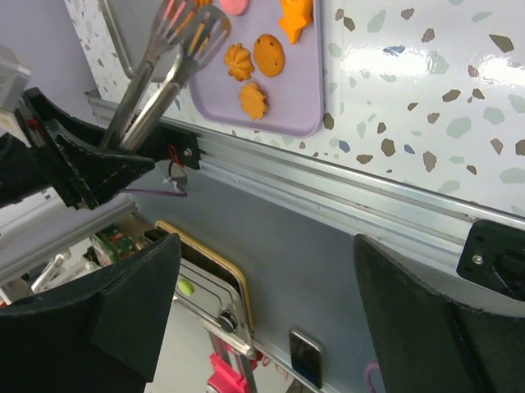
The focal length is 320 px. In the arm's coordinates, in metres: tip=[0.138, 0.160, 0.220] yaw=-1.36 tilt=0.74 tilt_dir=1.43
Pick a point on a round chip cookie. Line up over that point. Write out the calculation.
Round chip cookie: pixel (268, 53)
Where the gripper would land: (429, 109)
Offset right in the picture ≈ -0.172 m
Offset up in the picture ≈ 0.023 m
Picture right, in the arm's axes = (cos(yaw), sin(yaw)) = (cos(-1.36), sin(-1.36)) = (0.209, -0.978)
Picture up, in the arm's axes = (-sin(yaw), cos(yaw)) = (0.978, 0.209)
Move = offset right * picture right + offset up * picture up = -0.172 * (0.209, -0.978) + 0.023 * (0.978, 0.209) = (-0.013, 0.173) m
New position = tip + move = (0.138, 0.160) + (-0.013, 0.173) = (0.125, 0.333) m
Distance to move = sqrt((-0.013)^2 + 0.173^2) = 0.173 m
Lined up to begin with (within 0.02 m)? 0.173 >= 0.02, so no
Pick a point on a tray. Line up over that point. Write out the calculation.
Tray: pixel (294, 93)
Where the gripper would land: (429, 109)
Offset right in the picture ≈ -0.142 m
Offset up in the picture ≈ -0.016 m, after correcting for the viewing angle (in raw pixels, the point is above the landing spot)
Picture right, in the arm's axes = (cos(yaw), sin(yaw)) = (cos(-1.36), sin(-1.36)) = (0.209, -0.978)
Picture up, in the arm's axes = (-sin(yaw), cos(yaw)) = (0.978, 0.209)
Move = offset right * picture right + offset up * picture up = -0.142 * (0.209, -0.978) + (-0.016) * (0.978, 0.209) = (-0.045, 0.136) m
New position = tip + move = (0.138, 0.160) + (-0.045, 0.136) = (0.093, 0.296) m
Distance to move = sqrt((-0.045)^2 + 0.136^2) = 0.143 m
Lined up to begin with (within 0.02 m)? 0.143 >= 0.02, so no
